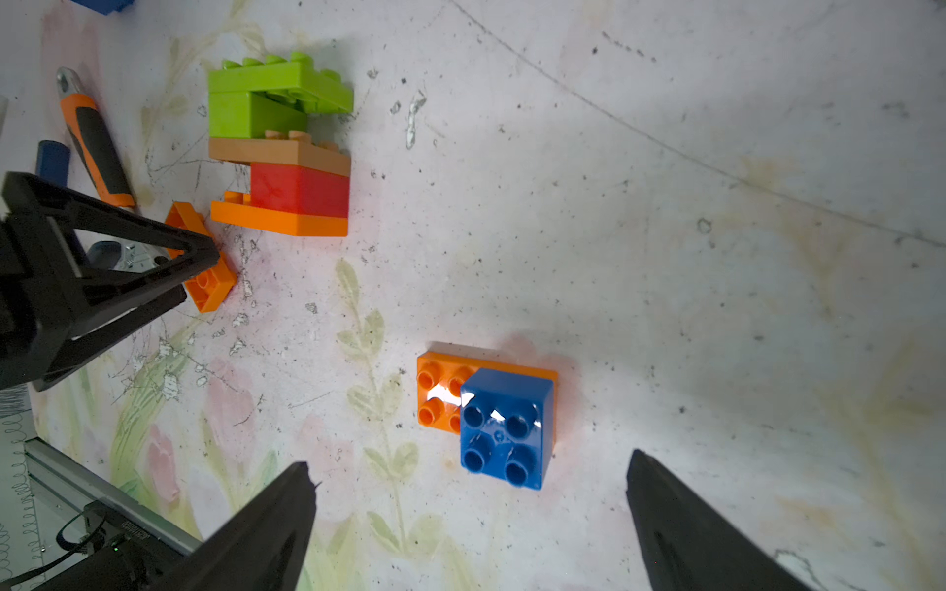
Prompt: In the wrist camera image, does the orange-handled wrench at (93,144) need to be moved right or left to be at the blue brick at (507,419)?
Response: Right

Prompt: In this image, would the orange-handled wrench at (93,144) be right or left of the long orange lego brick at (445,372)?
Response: Left

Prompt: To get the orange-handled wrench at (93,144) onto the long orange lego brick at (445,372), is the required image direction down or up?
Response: Down

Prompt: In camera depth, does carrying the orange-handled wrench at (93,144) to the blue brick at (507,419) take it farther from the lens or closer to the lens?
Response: Closer

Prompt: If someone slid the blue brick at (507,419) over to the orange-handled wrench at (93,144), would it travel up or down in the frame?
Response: Up

